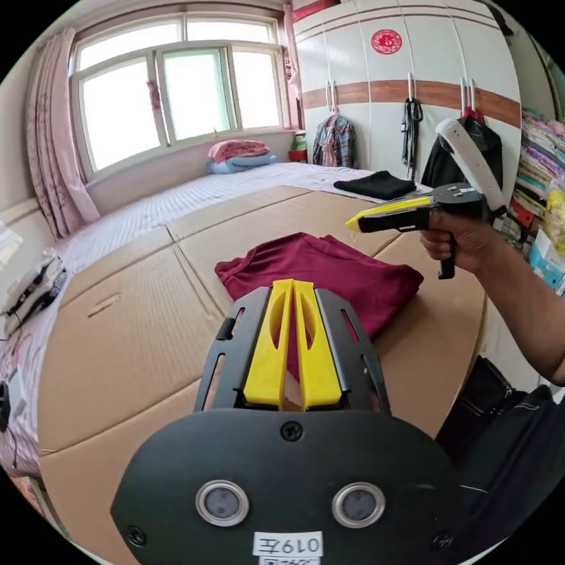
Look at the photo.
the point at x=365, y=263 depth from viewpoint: 40.8 cm
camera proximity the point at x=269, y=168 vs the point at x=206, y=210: The point at x=206, y=210
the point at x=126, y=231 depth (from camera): 113.3 cm
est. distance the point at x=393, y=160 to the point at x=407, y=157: 22.5 cm
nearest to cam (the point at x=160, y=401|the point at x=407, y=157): The point at x=160, y=401
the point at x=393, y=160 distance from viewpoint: 198.6 cm
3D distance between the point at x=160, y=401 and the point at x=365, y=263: 48.5 cm
